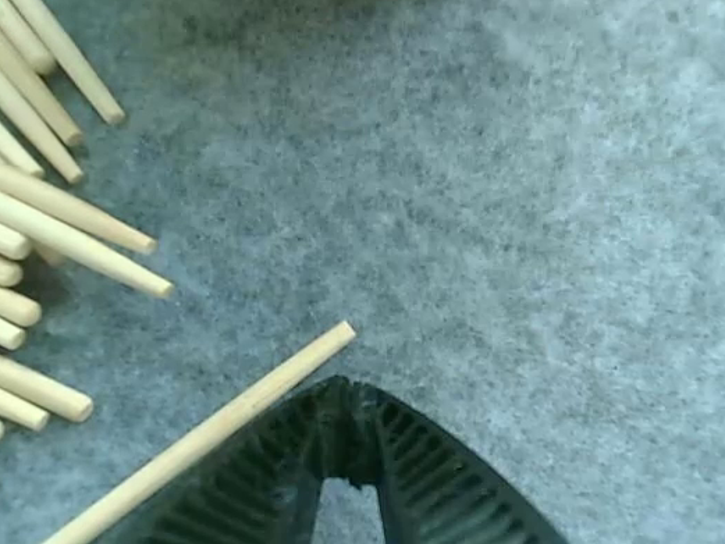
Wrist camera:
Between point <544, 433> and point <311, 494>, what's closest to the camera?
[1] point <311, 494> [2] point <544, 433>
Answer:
1
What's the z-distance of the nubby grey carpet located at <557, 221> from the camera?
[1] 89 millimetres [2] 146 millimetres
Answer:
2
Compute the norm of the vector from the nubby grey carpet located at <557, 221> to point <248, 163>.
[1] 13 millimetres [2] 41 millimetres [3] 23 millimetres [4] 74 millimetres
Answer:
4
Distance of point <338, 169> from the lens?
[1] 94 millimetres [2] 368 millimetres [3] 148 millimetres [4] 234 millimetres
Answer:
3
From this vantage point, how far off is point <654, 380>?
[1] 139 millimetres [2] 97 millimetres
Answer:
1
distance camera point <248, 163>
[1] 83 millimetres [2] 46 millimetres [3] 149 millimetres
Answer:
3
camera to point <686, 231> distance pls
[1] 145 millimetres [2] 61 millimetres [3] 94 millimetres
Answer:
1
